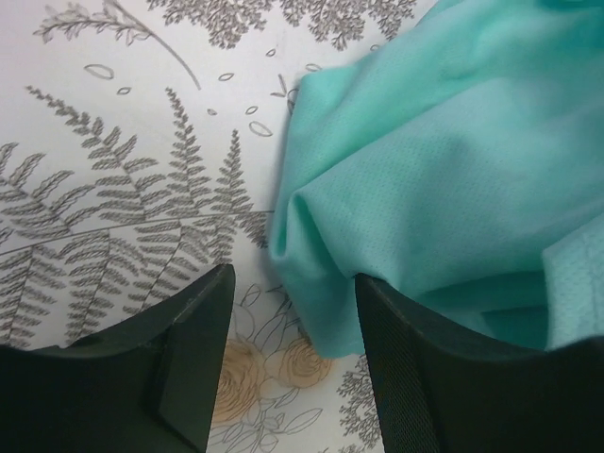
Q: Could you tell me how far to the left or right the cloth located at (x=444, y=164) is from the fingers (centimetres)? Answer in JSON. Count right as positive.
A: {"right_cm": 5.5}
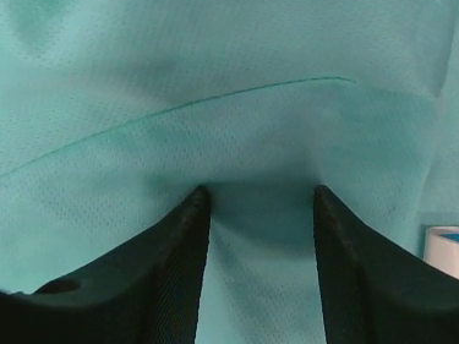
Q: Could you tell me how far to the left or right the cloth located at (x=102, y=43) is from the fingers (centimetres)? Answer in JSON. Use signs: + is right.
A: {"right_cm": -4.0}
